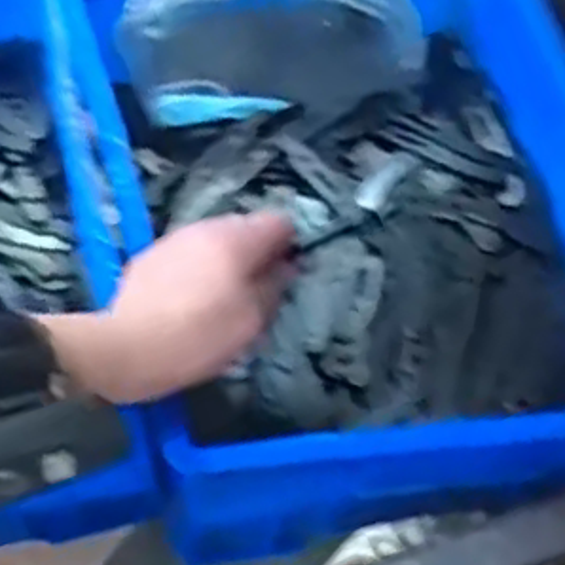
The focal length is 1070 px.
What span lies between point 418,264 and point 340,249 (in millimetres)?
51

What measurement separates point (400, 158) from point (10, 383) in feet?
1.265

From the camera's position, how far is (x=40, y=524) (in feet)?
1.980

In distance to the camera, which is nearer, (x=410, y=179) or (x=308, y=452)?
(x=308, y=452)

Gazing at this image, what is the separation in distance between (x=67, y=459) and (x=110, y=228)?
306 millimetres

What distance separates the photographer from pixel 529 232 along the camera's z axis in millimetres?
700

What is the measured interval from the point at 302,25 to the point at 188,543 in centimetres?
38.2

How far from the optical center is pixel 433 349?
25.91 inches

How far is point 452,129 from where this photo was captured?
29.69 inches

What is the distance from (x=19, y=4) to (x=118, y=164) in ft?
0.572

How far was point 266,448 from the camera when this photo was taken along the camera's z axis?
522 mm

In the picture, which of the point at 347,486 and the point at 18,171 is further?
the point at 18,171

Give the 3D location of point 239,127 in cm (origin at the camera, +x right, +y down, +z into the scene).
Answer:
(-3.0, -10.7, 75.7)

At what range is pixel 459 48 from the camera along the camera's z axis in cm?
85.2

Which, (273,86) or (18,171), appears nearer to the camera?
(18,171)

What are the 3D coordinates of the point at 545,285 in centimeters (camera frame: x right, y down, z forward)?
(16.4, 0.3, 68.0)

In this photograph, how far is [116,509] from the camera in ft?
1.998

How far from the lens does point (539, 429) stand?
0.546 m

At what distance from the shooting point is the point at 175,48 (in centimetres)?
76.9

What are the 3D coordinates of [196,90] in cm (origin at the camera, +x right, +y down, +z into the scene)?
(-6.1, -13.4, 76.4)

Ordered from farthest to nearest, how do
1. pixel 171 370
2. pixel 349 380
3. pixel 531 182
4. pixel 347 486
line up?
pixel 531 182
pixel 349 380
pixel 347 486
pixel 171 370

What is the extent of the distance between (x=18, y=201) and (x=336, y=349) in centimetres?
24.2

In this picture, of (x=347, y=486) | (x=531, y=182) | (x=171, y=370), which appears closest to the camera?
(x=171, y=370)
